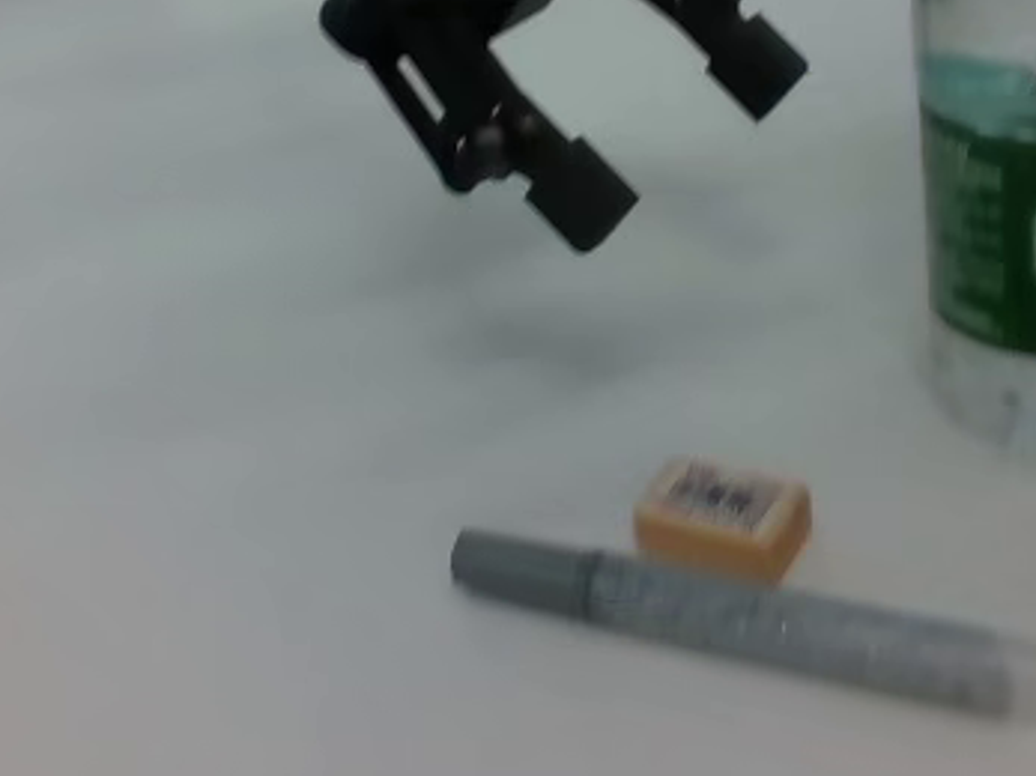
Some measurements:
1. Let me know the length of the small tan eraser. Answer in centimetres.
4 centimetres
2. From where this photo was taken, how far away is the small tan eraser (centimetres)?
38 centimetres
